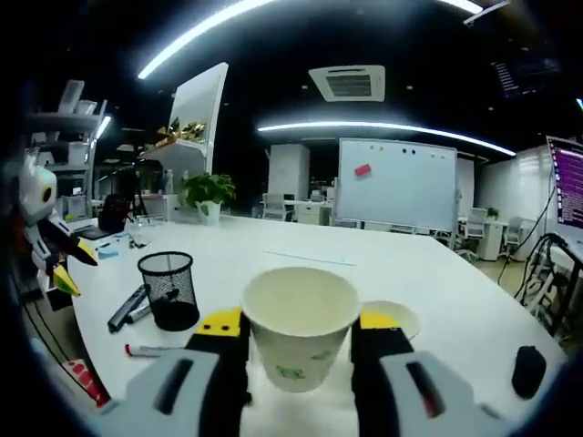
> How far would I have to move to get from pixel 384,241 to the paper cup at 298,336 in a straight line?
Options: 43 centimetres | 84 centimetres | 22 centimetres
84 centimetres
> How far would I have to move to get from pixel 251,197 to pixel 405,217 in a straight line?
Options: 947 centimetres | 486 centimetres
486 centimetres
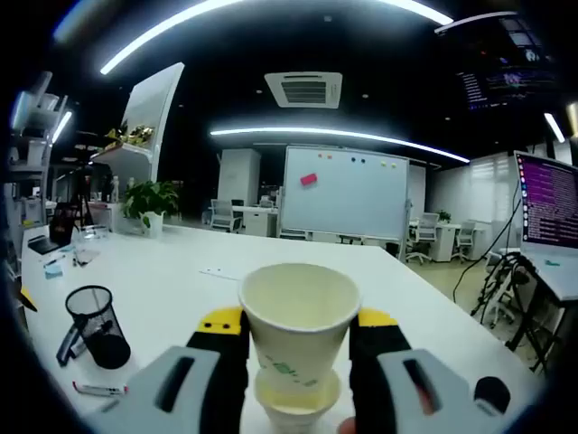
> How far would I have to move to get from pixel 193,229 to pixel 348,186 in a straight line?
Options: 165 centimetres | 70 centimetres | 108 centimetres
108 centimetres
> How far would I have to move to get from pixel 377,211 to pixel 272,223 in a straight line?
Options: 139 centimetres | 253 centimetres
253 centimetres
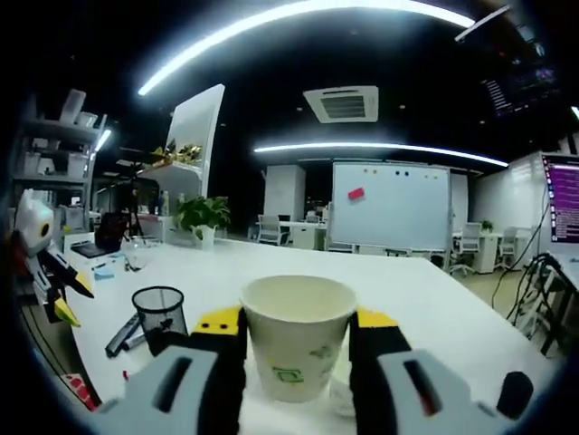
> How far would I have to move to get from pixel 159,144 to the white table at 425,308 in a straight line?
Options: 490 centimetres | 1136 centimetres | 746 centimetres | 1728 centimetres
490 centimetres
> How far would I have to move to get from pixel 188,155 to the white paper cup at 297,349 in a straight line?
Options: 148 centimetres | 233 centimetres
148 centimetres
